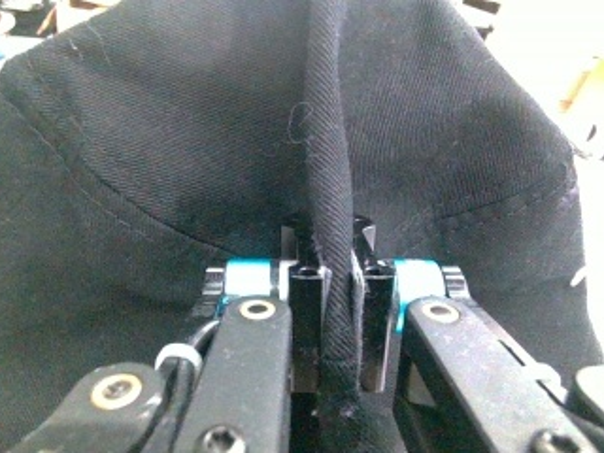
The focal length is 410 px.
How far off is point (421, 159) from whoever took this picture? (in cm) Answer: 13.9
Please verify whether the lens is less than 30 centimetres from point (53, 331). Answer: yes
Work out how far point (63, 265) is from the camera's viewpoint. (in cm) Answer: 12.1
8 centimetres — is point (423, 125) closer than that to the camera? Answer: no
